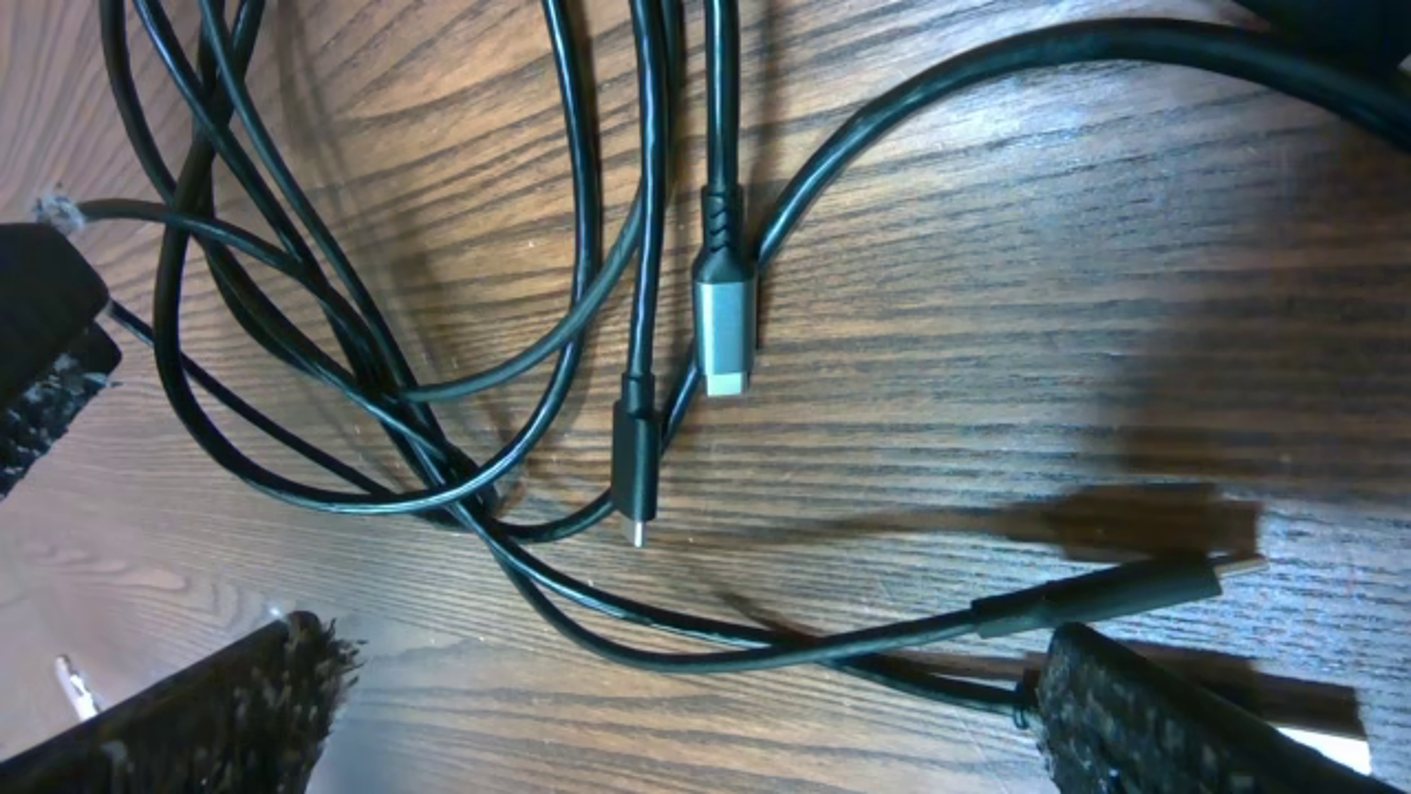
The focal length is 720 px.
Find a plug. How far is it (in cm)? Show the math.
Location: (722, 272)
Edges: (693, 291), (755, 291)
Apparent size = 755 − 693 = 62 px
Real size ≈ 1.1 cm
Depth = focal length × real size ÷ apparent size = 720 × 1.1 ÷ 62 = 12.8 cm
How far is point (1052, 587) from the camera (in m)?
0.115
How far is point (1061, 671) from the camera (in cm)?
9.0
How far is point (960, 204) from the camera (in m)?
0.110
